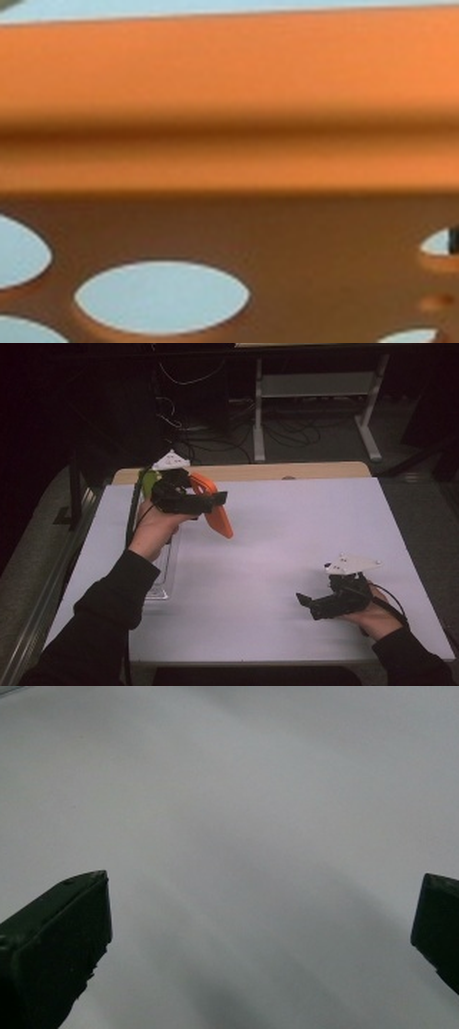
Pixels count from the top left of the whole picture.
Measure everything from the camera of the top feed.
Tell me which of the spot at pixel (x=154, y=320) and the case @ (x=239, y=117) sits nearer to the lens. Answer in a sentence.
Between the spot at pixel (x=154, y=320) and the case @ (x=239, y=117), the one closer to the camera is the case @ (x=239, y=117).

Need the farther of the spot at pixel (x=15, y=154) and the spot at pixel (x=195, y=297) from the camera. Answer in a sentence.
Between the spot at pixel (x=15, y=154) and the spot at pixel (x=195, y=297), the one lying at greater depth is the spot at pixel (x=195, y=297).

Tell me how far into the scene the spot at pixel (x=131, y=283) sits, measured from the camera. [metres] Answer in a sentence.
Relative to the camera, the spot at pixel (x=131, y=283) sits at a depth of 0.316 m.

